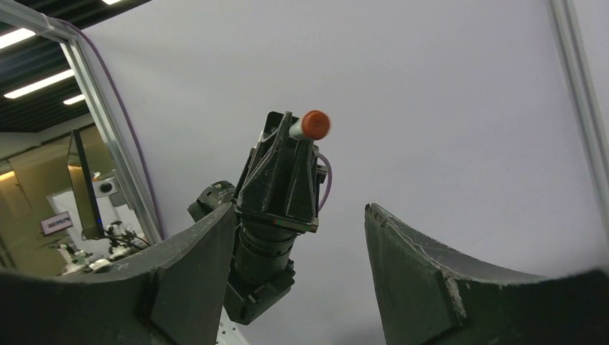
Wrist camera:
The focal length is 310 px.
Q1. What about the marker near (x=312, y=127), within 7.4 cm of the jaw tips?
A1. yes

